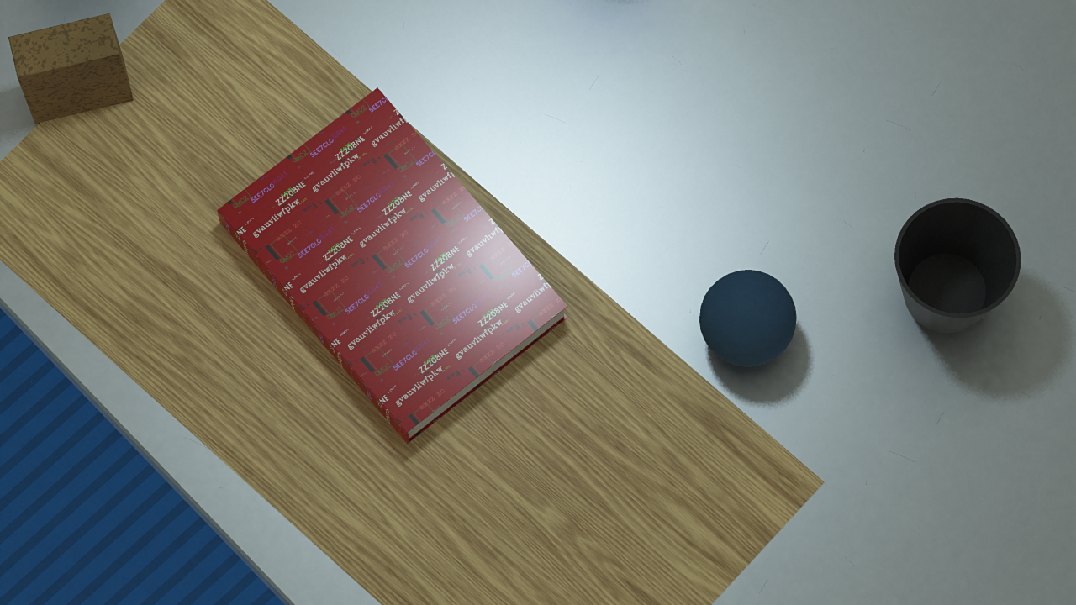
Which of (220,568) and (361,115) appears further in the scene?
(220,568)

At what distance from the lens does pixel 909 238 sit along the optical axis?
251.1cm

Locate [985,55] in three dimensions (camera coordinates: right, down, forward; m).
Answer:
(0.319, -0.176, 2.612)

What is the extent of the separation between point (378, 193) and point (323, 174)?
0.041 meters

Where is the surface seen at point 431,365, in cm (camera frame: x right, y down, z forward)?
(-7.3, 4.3, 251.5)

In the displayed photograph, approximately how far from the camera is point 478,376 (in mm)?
2513

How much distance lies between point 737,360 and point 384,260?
25.5 centimetres

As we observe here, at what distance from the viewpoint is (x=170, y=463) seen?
2.523 metres

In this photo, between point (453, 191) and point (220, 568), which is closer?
point (453, 191)

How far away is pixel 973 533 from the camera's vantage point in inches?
98.62

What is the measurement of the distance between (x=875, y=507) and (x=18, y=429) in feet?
3.567

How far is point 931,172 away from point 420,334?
381 millimetres

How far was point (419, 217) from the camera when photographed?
8.360 feet

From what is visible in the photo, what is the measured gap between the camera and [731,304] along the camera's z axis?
8.164 ft

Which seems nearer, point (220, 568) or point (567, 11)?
point (567, 11)

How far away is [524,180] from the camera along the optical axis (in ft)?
8.481

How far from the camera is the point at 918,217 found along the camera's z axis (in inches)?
98.36

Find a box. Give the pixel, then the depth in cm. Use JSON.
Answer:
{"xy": [71, 68], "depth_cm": 252.1}

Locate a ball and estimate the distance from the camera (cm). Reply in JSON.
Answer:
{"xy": [747, 318], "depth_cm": 248.4}
